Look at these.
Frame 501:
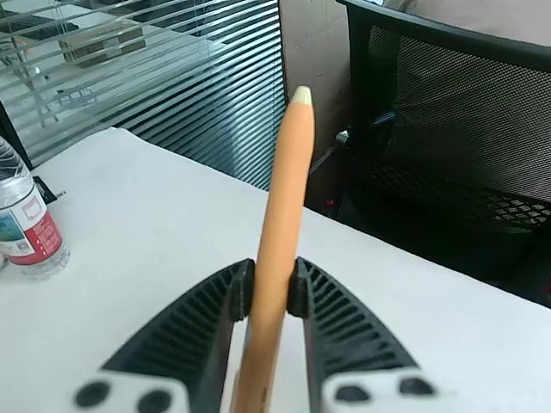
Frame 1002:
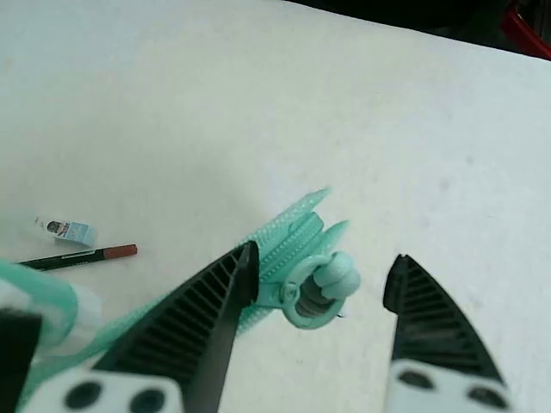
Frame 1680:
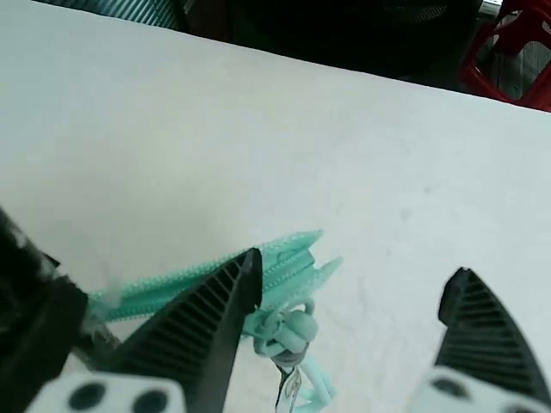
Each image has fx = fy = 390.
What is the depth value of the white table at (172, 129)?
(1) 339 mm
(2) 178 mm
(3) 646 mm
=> 1
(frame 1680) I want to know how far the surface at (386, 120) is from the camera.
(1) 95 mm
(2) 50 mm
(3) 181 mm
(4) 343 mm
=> 4
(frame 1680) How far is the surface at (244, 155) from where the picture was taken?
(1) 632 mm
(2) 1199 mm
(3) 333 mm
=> 3
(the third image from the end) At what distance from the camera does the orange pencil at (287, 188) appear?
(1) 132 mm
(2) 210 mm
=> 1
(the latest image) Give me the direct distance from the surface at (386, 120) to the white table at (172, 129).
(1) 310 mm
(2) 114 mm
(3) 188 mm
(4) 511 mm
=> 3
